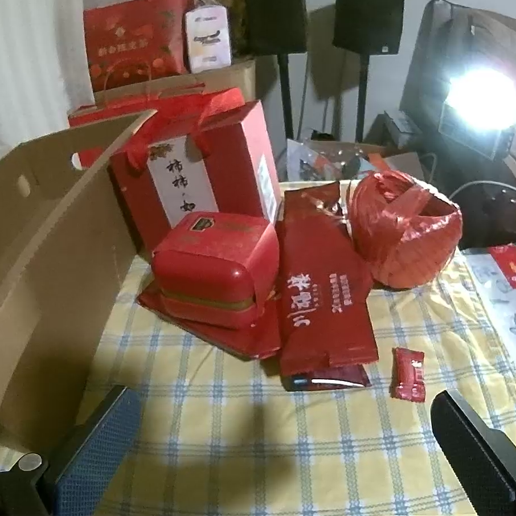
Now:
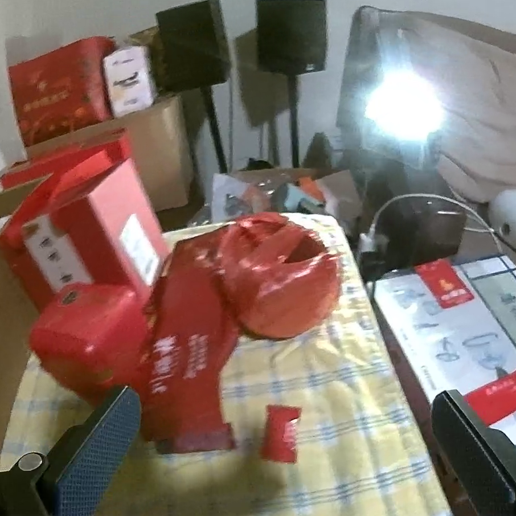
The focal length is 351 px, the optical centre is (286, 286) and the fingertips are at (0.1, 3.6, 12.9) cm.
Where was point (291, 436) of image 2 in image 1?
[418, 377]
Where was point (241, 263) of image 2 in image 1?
[382, 211]
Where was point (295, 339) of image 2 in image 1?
[412, 291]
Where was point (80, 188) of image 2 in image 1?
[222, 116]
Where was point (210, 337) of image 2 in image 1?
[350, 276]
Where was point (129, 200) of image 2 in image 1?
[261, 139]
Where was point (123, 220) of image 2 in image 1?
[258, 156]
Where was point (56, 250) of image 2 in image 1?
[183, 176]
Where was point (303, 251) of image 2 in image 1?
[434, 208]
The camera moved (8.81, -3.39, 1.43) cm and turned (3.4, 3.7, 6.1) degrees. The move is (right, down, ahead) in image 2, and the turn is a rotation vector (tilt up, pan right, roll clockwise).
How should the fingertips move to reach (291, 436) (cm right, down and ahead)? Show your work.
Same point in image 1: (418, 377)
Lens distortion: too large to triangulate
Depth ~ 23.5 cm
Right of the camera ~ 0.4 cm
Down from the camera ~ 10.7 cm
From the fingertips = (right, down, depth) - fingertips = (0.4, 10.7, 23.5) - (0.1, 3.6, 12.9) = (0.3, 7.1, 10.6) cm
Would closing now pinch that exact spot? no
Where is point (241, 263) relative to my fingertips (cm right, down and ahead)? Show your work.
Same point in image 1: (382, 211)
Lens distortion: small
Corrected for the turn = (382, 211) rotated by (-3.4, -3.7, -6.1) degrees = (350, 225)
Disparity in x = 350 - 241 = 109 px
Pixels from centre = 350 - 286 = 64 px
Depth = (focal length * move right - pixels from centre * move ahead) / disparity = (351 * 8.81 - 64 * 1.43) / 109 = (3092.31 - 91.52) / 109 = 3000.79 / 109 = 27.5 cm
Right of the camera = (x - centre x) * depth / focal length = (241 - 286) * 27.5 / 351 = -3.5 cm
Down from the camera = (y - centre y) * depth / focal length = (263 - 286) * 27.5 / 351 = -1.8 cm
From the fingertips = (right, down, depth) - fingertips = (-3.5, -1.8, 27.5) - (0.1, 3.6, 12.9) = (-3.6, -5.4, 14.6) cm
Would closing now pinch that exact spot? no
